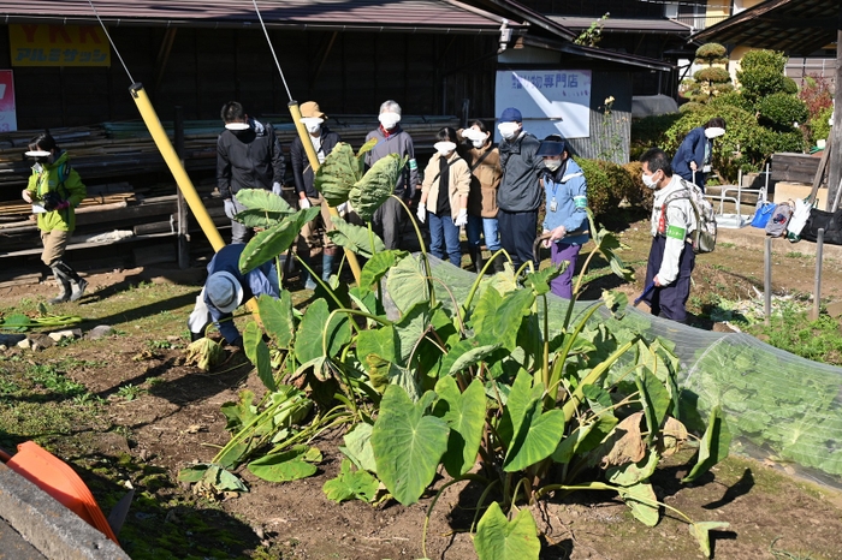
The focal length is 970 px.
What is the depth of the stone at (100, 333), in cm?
837.5
